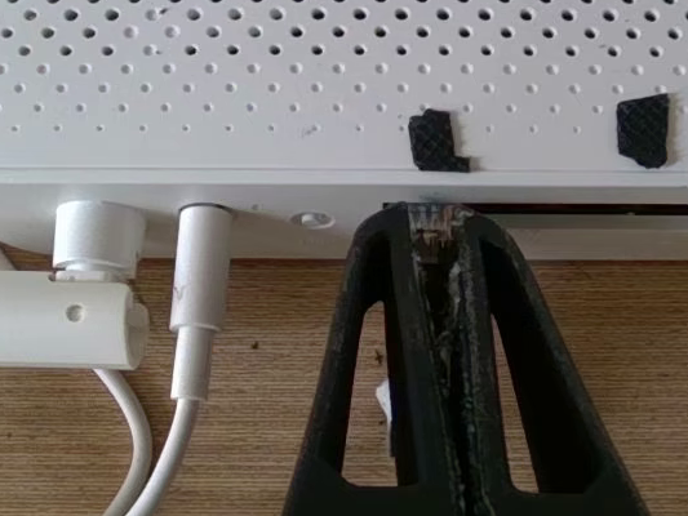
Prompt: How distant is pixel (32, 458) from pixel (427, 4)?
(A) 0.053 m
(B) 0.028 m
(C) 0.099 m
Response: C

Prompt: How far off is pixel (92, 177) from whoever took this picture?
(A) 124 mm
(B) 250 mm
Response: A

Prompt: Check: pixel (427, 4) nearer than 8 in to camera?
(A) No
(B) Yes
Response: B

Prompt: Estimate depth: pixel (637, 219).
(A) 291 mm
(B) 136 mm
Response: B

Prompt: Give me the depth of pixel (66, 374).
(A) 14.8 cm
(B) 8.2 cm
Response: A

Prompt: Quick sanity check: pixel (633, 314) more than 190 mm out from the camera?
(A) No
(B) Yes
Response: A

